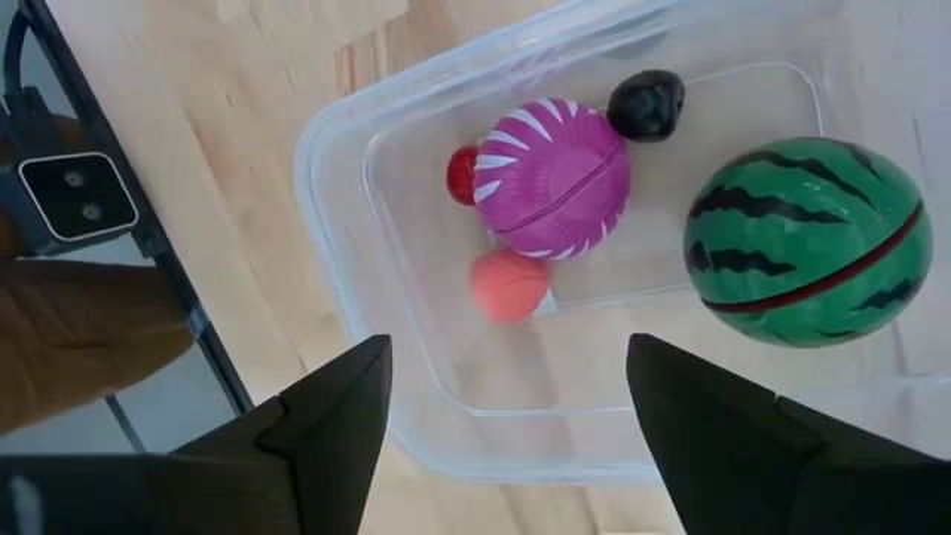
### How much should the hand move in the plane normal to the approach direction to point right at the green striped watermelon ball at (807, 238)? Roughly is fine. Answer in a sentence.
The alignment correction needed for the green striped watermelon ball at (807, 238) in the gripper frame is 0.07 meters to the right and 0.02 meters up.

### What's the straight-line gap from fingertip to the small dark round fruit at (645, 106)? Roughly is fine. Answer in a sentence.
The gap from the gripper tips to the small dark round fruit at (645, 106) is around 0.10 meters.

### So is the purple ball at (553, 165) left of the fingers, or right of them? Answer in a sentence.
To bring the tool in line with the purple ball at (553, 165), nudge it right.

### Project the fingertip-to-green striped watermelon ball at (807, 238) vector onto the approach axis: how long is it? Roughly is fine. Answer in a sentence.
Counting only the direction the gripper points, the green striped watermelon ball at (807, 238) is ahead of the jaw tips by 0.02 meters.

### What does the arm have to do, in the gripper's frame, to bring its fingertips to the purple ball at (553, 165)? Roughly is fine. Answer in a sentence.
The hand-frame displacement from the fingertips to the purple ball at (553, 165) is 0.02 meters to the right, 0.03 meters up and 0.06 meters forward.

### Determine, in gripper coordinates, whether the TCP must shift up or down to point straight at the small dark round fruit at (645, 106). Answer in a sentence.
To aim directly at the small dark round fruit at (645, 106), the end effector must shift, in its own frame, up.

